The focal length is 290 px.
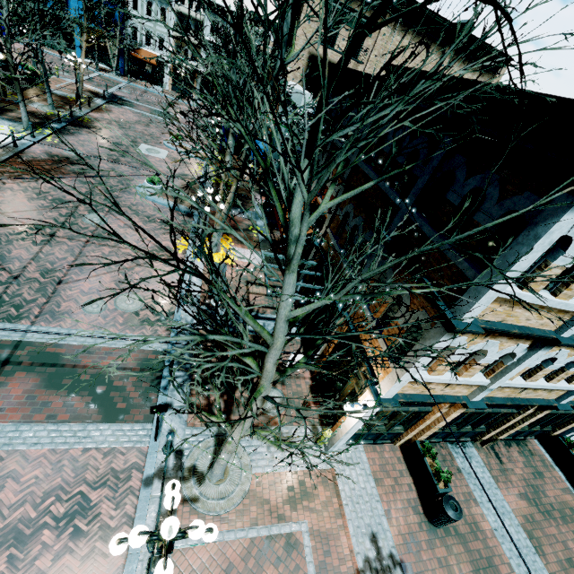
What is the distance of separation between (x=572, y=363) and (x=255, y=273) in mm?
12180

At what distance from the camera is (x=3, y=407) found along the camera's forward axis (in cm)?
737

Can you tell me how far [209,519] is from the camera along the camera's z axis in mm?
6945

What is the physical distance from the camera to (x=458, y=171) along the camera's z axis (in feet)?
19.9

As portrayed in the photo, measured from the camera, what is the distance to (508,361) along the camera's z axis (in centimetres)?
716

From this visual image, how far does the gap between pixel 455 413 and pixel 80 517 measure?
985 cm

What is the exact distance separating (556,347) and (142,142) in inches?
1114

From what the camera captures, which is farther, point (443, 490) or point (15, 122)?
point (15, 122)

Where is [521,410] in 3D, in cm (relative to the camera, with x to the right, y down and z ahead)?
(815, 429, 998)

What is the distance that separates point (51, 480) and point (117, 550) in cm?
417

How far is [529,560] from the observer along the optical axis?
28.3 ft

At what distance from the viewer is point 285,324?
420 cm

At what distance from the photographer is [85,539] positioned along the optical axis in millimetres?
6121

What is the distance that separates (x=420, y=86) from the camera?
9.53ft

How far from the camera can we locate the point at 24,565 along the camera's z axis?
5.61 metres

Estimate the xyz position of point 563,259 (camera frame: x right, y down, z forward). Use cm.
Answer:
(473, -47, 490)

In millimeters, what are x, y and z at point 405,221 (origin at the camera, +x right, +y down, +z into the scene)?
(3049, -1691, 7363)

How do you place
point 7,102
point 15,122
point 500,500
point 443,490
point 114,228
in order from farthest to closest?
point 7,102, point 15,122, point 114,228, point 500,500, point 443,490

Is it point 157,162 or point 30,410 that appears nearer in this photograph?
point 30,410

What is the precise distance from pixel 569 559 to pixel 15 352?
718 inches

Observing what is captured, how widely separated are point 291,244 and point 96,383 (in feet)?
27.2

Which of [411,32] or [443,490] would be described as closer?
[443,490]

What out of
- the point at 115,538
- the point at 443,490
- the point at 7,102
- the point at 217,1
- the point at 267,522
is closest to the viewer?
the point at 115,538
